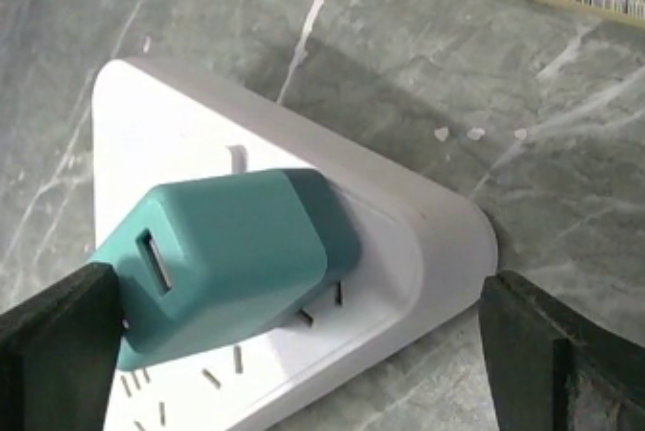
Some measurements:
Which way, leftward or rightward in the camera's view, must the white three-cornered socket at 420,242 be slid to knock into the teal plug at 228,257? leftward
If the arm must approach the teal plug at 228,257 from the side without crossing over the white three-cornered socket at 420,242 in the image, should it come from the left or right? left
